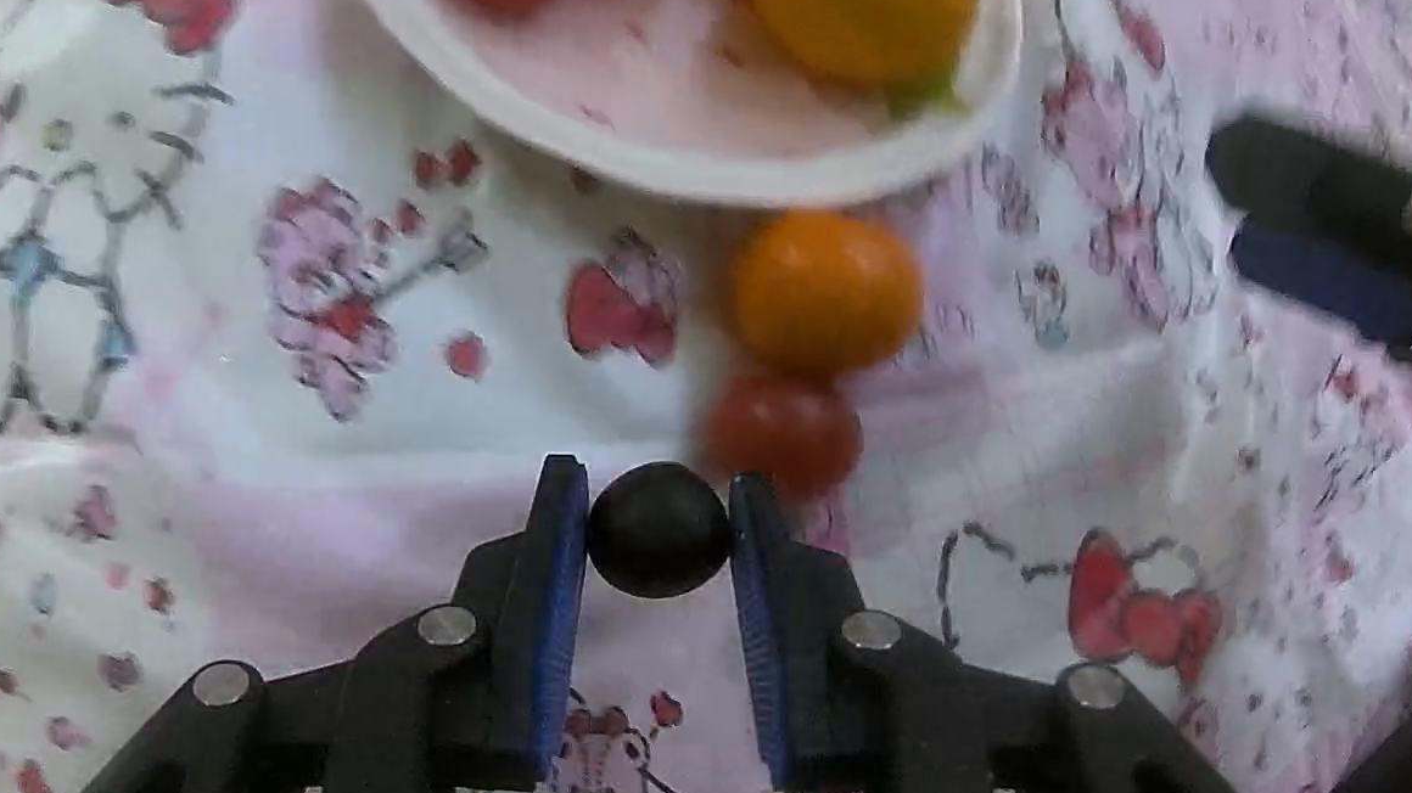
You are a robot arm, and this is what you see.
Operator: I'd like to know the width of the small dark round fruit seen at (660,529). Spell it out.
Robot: One inch
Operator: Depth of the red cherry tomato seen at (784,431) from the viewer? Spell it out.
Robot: Six inches
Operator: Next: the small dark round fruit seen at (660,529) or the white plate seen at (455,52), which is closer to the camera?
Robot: The small dark round fruit
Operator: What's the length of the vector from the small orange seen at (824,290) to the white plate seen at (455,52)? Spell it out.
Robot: Four inches
